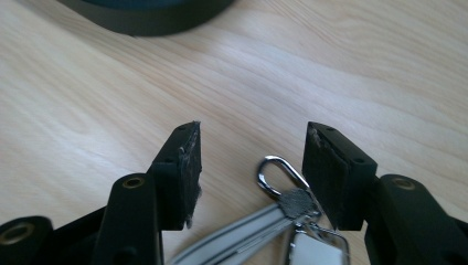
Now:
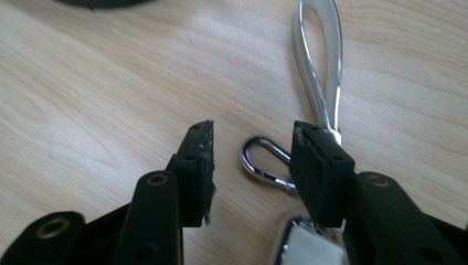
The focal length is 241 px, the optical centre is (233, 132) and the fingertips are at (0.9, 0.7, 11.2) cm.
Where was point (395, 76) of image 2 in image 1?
[396, 109]
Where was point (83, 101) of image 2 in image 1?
[121, 117]
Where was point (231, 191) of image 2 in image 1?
[251, 204]
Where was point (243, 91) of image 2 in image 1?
[265, 115]
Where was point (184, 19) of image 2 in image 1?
[215, 49]
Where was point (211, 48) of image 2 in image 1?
[238, 75]
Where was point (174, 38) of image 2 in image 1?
[205, 64]
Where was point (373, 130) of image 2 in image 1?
[377, 155]
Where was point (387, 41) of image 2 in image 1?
[391, 78]
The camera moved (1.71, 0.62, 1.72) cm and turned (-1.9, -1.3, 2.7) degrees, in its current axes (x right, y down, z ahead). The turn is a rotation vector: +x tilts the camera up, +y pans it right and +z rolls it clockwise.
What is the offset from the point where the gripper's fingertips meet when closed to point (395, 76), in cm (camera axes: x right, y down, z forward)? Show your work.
In image 1: (396, 109)
Lens distortion: small
Without the rotation = (396, 109) rotated by (1.9, 1.3, -2.7) degrees = (403, 93)
Shift in y = 93 - 76 = 17 px
Pixels from centre = 93 - 132 = -39 px
Depth = (focal length * move down - pixels from centre * move ahead) / shift = (241 * 0.62 - (-39) * 1.72) / 17 = (149.42 - (-67.08)) / 17 = 216.5 / 17 = 12.7 cm
Right of the camera = (x - centre x) * depth / focal length = (395 - 233) * 12.7 / 241 = 8.5 cm
Down from the camera = (y - centre y) * depth / focal length = (76 - 132) * 12.7 / 241 = -3.0 cm
From the fingertips = (right, down, depth) - fingertips = (8.5, -3.0, 12.7) - (0.9, 0.7, 11.2) = (7.6, -3.7, 1.5) cm
Is that point where the fingertips would close? no
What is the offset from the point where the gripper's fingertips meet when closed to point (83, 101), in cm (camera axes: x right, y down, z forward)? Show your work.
In image 1: (121, 117)
Lens distortion: small
Without the rotation = (121, 117) rotated by (1.9, 1.3, -2.7) degrees = (127, 114)
Shift in x = 127 - 83 = 44 px
Pixels from centre = 127 - 233 = -106 px
Depth = (focal length * move right - pixels from centre * move ahead) / shift = (241 * 1.71 - (-106) * 1.72) / 44 = (412.11 - (-182.32)) / 44 = 594.43 / 44 = 13.5 cm
Right of the camera = (x - centre x) * depth / focal length = (83 - 233) * 13.5 / 241 = -8.4 cm
Down from the camera = (y - centre y) * depth / focal length = (101 - 132) * 13.5 / 241 = -1.7 cm
From the fingertips = (right, down, depth) - fingertips = (-8.4, -1.7, 13.5) - (0.9, 0.7, 11.2) = (-9.3, -2.4, 2.3) cm
Is that point where the fingertips would close? no
